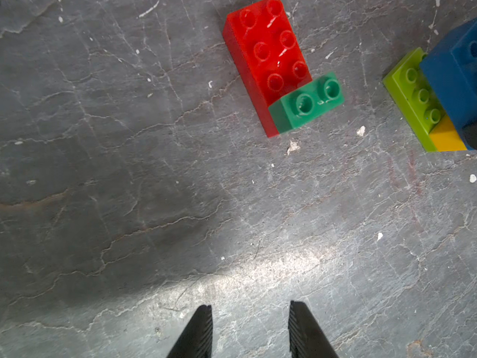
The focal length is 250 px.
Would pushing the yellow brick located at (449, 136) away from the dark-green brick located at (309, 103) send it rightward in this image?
Yes
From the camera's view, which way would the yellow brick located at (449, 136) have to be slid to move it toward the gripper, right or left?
Left
